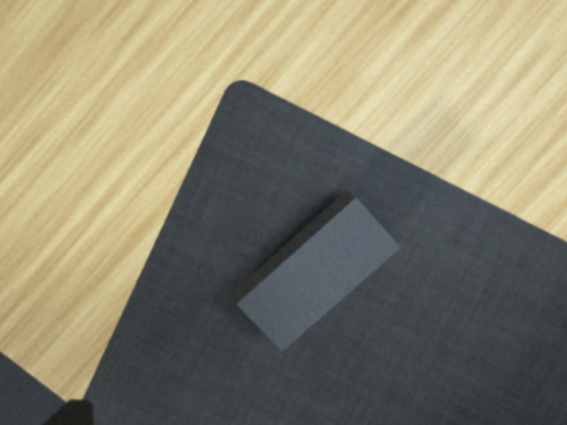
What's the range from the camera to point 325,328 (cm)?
About 31.0cm.
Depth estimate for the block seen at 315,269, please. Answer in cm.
About 26.9cm.
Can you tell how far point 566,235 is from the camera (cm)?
About 30.5cm.
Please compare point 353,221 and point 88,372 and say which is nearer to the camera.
Point 353,221.
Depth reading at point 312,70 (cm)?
About 28.8cm.
